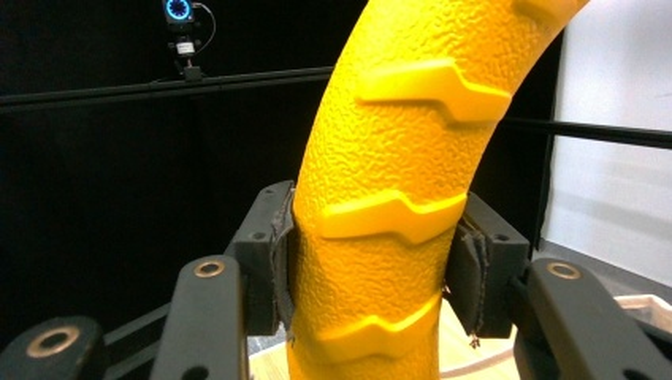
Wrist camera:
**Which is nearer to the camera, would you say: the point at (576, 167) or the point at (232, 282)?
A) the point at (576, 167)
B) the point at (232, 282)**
B) the point at (232, 282)

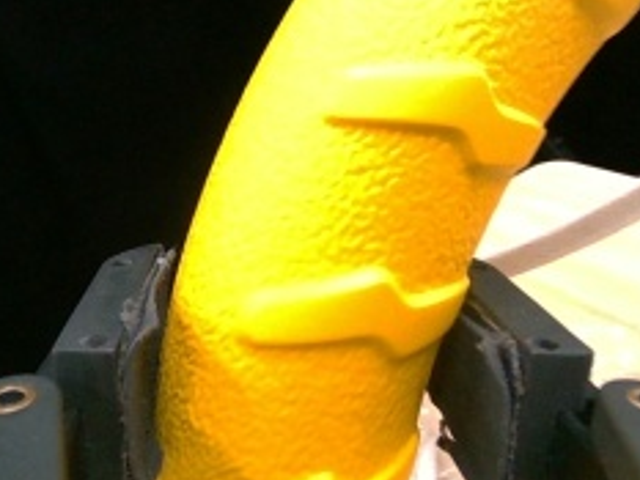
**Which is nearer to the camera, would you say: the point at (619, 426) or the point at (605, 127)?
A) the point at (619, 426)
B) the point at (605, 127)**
A) the point at (619, 426)

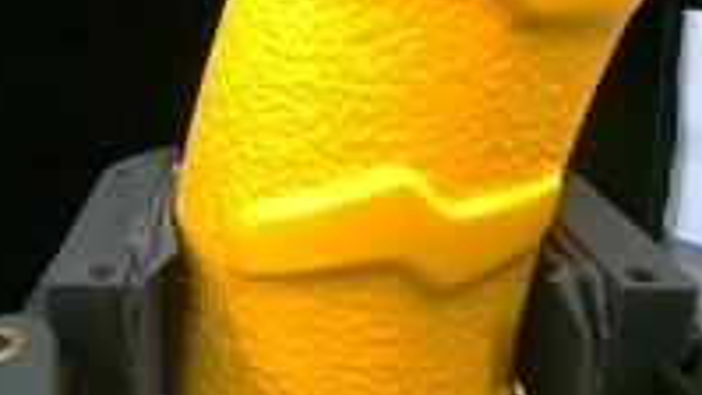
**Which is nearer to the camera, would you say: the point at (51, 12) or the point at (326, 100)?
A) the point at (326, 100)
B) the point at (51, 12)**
A) the point at (326, 100)

